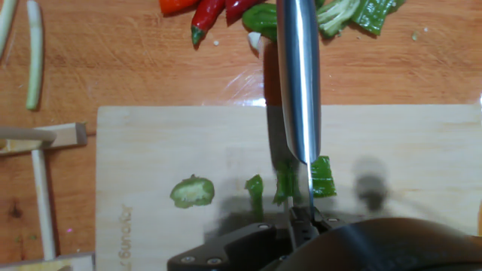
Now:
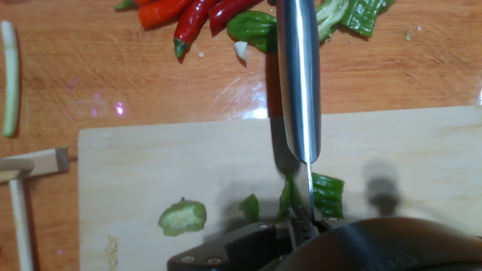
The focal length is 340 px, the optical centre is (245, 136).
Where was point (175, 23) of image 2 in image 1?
[193, 11]
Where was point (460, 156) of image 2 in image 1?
[454, 153]
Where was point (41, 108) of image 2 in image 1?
[63, 85]
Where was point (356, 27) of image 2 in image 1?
[366, 25]
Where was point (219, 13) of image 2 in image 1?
[236, 3]
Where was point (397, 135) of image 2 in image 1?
[396, 130]
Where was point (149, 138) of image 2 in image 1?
[163, 119]
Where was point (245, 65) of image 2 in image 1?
[257, 55]
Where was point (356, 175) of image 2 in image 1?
[353, 164]
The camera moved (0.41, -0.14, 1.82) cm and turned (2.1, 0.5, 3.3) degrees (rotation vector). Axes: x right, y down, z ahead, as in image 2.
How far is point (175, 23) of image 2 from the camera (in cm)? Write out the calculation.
In image 1: (193, 11)
Lens distortion: small
With the camera's turn undone = (193, 11) rotated by (-2.1, -0.5, -3.3) degrees = (184, 28)
Disparity in x = 184 - 175 = 9 px, too small to triangulate
Estimated depth ≈ 30.2 cm
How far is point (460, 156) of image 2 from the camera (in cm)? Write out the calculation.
In image 1: (454, 153)
Lens distortion: small
With the camera's turn undone = (454, 153) rotated by (-2.1, -0.5, -3.3) degrees = (451, 153)
Disparity in x = 451 - 460 = -9 px, too small to triangulate
Estimated depth ≈ 27.7 cm
